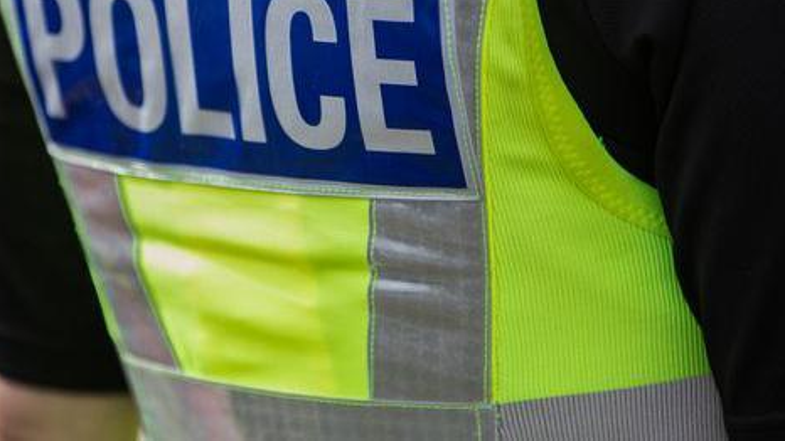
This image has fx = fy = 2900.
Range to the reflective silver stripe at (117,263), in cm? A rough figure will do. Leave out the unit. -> 163
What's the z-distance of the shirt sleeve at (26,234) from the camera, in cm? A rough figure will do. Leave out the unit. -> 176
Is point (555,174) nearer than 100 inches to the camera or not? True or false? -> True
